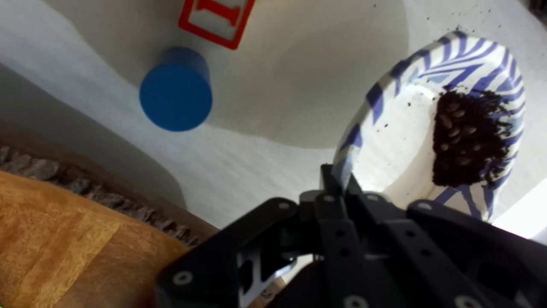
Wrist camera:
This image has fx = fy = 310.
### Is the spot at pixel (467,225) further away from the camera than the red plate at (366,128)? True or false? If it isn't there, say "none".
none

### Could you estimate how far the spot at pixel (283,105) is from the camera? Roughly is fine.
21 cm

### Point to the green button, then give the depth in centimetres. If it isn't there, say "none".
none

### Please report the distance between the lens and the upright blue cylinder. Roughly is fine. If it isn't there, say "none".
14 cm

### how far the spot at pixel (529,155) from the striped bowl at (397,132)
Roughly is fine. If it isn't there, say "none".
15 cm

